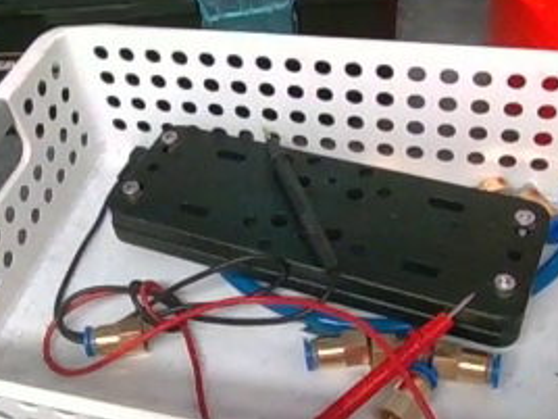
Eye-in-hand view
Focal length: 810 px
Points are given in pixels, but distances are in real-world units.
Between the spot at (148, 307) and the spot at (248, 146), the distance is 9.8 centimetres.
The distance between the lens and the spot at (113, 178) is 44.3 centimetres.
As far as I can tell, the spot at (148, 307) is 36.4 centimetres from the camera.
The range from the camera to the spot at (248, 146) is 41.0 centimetres.
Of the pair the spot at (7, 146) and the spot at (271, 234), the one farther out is the spot at (7, 146).
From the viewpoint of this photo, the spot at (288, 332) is 36.4 centimetres away.
